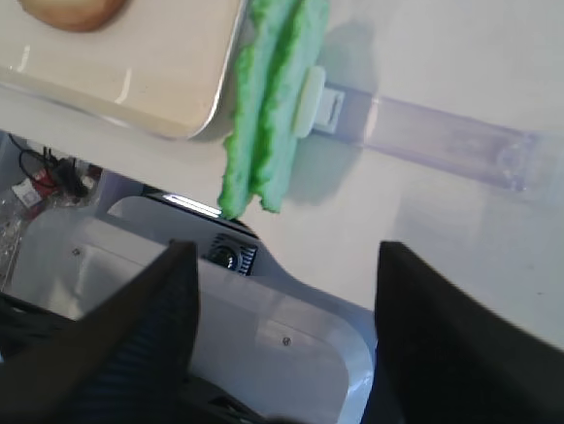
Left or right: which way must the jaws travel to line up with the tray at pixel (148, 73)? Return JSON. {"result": "left"}
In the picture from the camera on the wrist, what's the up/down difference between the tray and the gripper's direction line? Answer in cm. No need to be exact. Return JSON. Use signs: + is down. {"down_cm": -2}
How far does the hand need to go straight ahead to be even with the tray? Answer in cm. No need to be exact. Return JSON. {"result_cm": 23}
